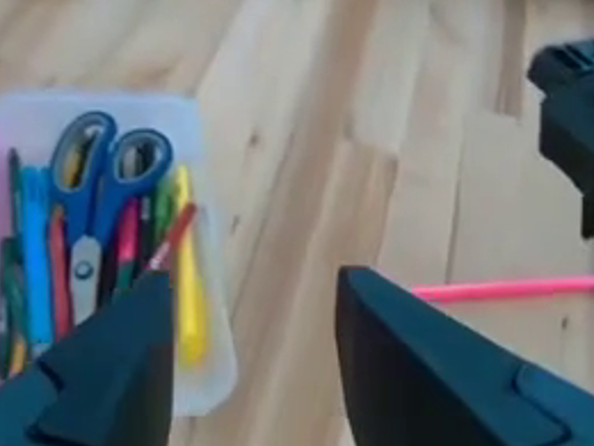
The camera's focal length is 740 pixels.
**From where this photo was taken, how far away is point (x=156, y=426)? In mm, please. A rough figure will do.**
Looks like 86mm.

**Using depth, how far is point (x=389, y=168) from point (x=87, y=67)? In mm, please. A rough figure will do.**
It comes to 235mm.

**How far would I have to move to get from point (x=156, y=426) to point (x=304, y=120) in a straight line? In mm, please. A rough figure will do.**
It comes to 480mm.

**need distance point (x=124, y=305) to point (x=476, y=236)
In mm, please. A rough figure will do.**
~456mm

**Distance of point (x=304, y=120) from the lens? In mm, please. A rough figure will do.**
The depth is 555mm.

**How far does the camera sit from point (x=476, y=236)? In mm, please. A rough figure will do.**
Estimated at 523mm.

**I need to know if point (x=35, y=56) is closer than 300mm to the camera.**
No.

